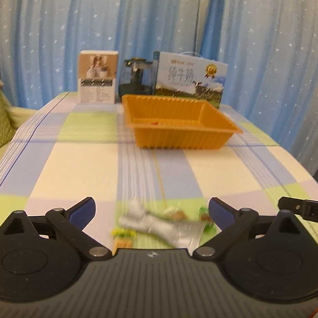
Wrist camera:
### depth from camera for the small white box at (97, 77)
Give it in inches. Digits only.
21.6

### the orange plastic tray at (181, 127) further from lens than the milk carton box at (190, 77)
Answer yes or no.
No.

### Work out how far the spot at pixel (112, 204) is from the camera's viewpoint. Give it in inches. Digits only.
10.5

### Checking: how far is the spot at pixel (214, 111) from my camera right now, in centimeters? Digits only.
50.3

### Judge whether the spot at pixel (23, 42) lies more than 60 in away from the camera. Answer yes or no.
No.

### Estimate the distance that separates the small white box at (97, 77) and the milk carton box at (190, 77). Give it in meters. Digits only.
0.329

